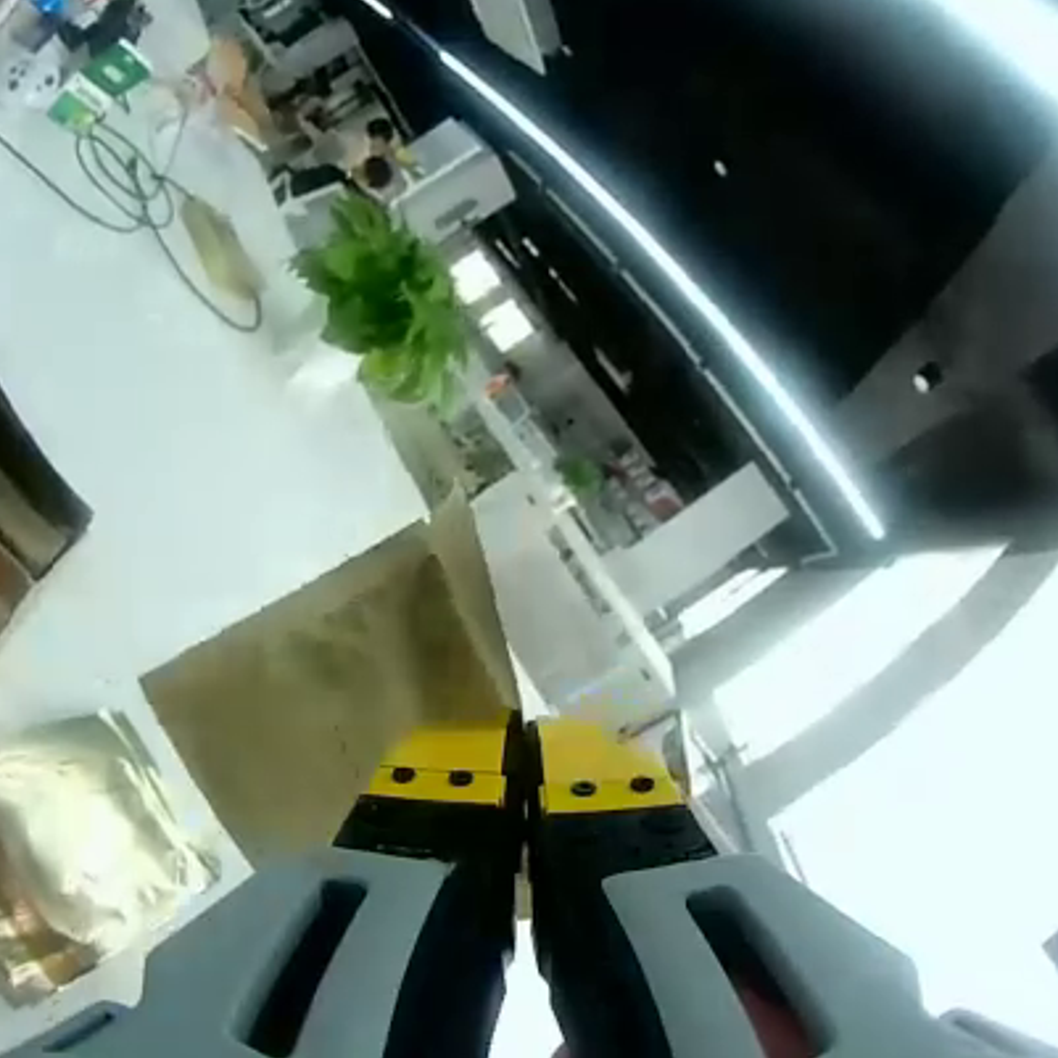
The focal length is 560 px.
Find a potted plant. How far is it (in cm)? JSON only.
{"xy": [386, 283], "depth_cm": 76.5}
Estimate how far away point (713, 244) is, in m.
3.604
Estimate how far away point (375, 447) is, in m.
1.038
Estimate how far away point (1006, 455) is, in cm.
227.1
